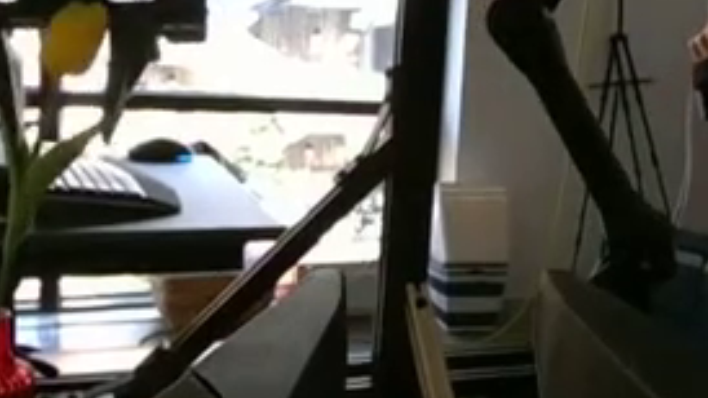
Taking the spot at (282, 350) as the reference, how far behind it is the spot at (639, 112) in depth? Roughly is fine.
3484 millimetres
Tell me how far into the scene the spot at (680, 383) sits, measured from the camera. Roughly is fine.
73 millimetres
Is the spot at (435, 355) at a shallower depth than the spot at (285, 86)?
Yes
